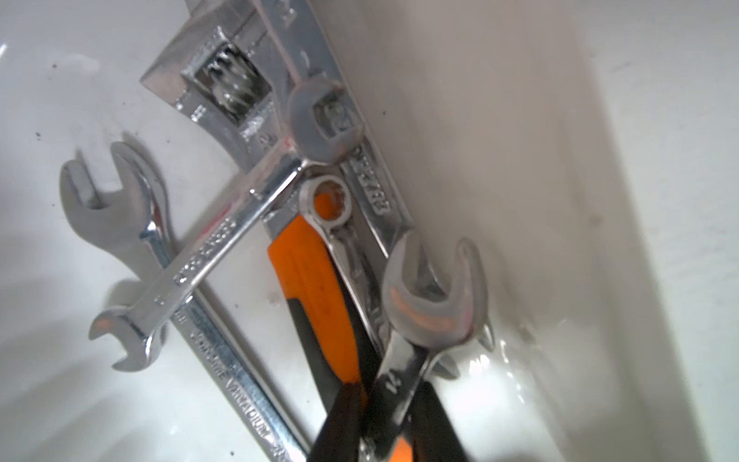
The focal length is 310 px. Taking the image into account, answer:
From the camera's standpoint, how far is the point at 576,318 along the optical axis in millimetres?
98

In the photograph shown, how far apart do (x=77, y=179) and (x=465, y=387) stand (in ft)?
0.478

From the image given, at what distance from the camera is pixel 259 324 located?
11.2 centimetres

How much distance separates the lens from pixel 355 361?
0.287 ft

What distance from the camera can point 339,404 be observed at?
0.278ft

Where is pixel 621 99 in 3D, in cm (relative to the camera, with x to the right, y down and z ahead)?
(6.9, -3.4, 8.3)

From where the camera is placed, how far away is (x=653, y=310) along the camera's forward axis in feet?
0.307

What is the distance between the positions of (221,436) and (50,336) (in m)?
0.067

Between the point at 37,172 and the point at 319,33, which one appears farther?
the point at 37,172

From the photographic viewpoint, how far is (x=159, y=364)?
0.119 meters

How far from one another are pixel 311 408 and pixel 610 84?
134 mm

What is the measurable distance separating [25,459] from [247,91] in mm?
114

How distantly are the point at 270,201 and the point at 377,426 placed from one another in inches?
2.56

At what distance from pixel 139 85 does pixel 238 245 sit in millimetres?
55

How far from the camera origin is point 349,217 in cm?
8.4

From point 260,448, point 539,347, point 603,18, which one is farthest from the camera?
point 260,448

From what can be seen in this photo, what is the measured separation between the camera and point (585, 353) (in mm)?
99

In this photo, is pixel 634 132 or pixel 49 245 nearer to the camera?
pixel 634 132

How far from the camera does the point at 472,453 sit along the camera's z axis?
11.1 centimetres

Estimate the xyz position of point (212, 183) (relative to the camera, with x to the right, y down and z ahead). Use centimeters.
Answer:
(-5.0, -1.5, 10.3)

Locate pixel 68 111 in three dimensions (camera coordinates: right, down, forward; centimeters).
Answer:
(-9.7, -3.6, 10.3)

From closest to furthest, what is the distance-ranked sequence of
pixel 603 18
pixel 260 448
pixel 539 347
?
pixel 603 18 < pixel 539 347 < pixel 260 448

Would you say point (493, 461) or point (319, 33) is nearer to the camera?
point (319, 33)
